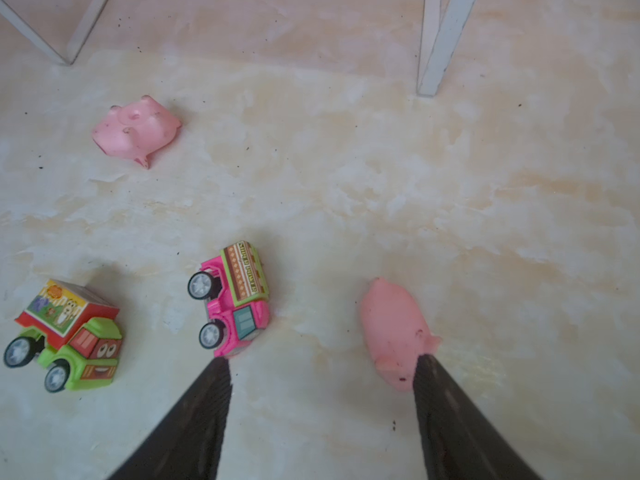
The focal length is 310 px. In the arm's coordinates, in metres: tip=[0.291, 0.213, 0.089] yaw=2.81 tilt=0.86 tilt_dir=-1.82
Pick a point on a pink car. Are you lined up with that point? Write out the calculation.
Pink car: pixel (230, 285)
Going straight down, the gripper lands at: (332, 353)
Gap right in the picture ~ -0.049 m
Gap up in the picture ~ 0.031 m
Picture right, in the arm's axes = (cos(yaw), sin(yaw)) = (cos(2.81), sin(2.81)) = (-0.946, 0.326)
Picture up, in the arm's axes = (-sin(yaw), cos(yaw)) = (-0.326, -0.946)
Move = gap right * picture right + gap up * picture up = -0.049 * (-0.946, 0.326) + 0.031 * (-0.326, -0.946) = (0.036, -0.045) m
Goal = tip + move = (0.291, 0.213) + (0.036, -0.045) = (0.327, 0.168) m
Length of the move = sqrt(0.036**2 + (-0.045)**2) = 0.058 m
Lined up (within 0.02 m)? 0.058 >= 0.02, so no
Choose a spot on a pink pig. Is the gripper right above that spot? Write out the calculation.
Pink pig: pixel (137, 128)
Going straight down, the gripper lands at: (332, 353)
Gap right in the picture ~ -0.117 m
Gap up in the picture ~ 0.121 m
Picture right, in the arm's axes = (cos(yaw), sin(yaw)) = (cos(2.81), sin(2.81)) = (-0.946, 0.326)
Picture up, in the arm's axes = (-sin(yaw), cos(yaw)) = (-0.326, -0.946)
Move = gap right * picture right + gap up * picture up = -0.117 * (-0.946, 0.326) + 0.121 * (-0.326, -0.946) = (0.071, -0.153) m
Goal = tip + move = (0.291, 0.213) + (0.071, -0.153) = (0.362, 0.060) m
Length of the move = sqrt(0.071**2 + (-0.153)**2) = 0.169 m
Lined up (within 0.02 m)? 0.169 >= 0.02, so no
